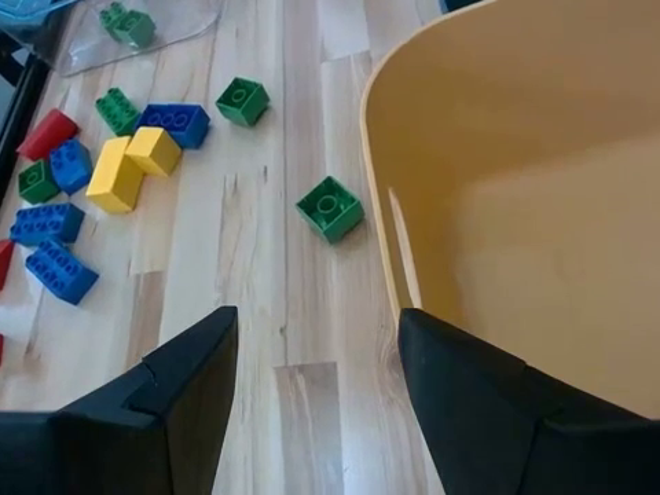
- the green block seen at (330, 208) physical width: 33 mm
- distance the blue block seen at (68, 279) to the green block seen at (330, 208): 217 mm
- the blue block seen at (68, 279) width (real): 31 mm
- distance camera to the green block seen at (330, 208): 302 mm
